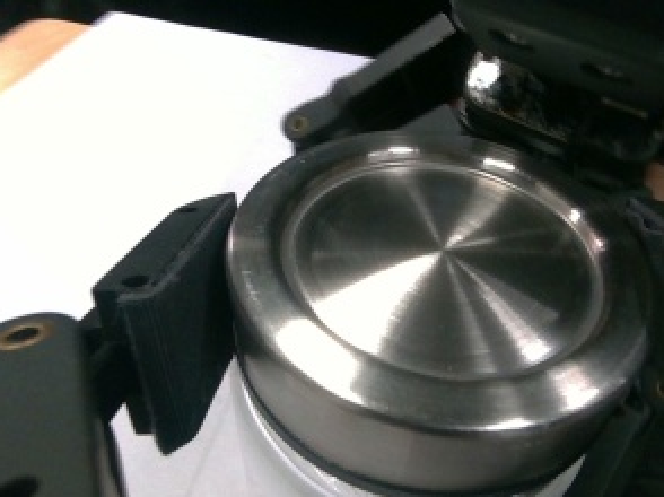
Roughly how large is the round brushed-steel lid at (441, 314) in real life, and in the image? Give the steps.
Actual size ≈ 6.3 cm
Opposite edges: (240, 314), (644, 314)
Apparent size = 644 - 240 = 404 px
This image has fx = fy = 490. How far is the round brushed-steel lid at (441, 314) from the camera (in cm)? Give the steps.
Depth = focal length * actual size / apparent size = 490 * 6.3 / 404 = 7.6 cm
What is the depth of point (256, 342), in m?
0.072
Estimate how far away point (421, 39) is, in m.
0.121
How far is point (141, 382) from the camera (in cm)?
7.2
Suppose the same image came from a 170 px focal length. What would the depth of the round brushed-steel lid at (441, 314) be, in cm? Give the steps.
Depth = focal length * actual size / apparent size = 170 * 6.3 / 404 = 2.7 cm
